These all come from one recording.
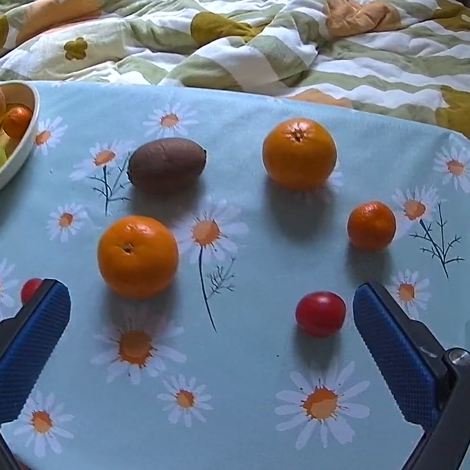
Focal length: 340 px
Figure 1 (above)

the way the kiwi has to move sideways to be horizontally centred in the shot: right.
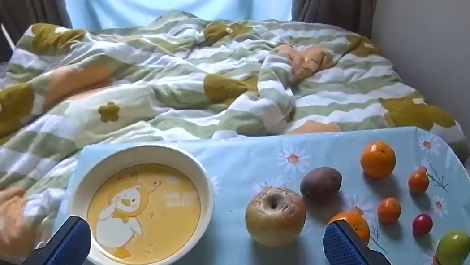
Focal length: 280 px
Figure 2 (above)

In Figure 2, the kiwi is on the right.
